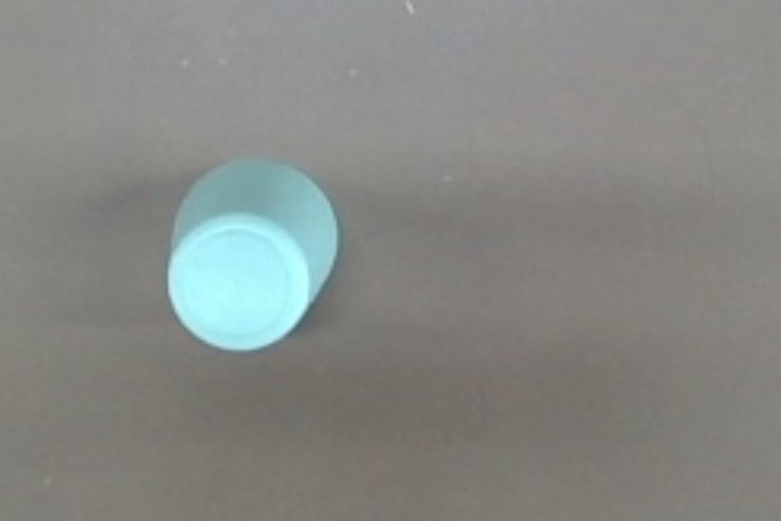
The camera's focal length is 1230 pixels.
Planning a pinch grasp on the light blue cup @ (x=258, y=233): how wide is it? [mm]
~63 millimetres
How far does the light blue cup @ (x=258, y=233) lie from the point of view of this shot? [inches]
~19.1 inches
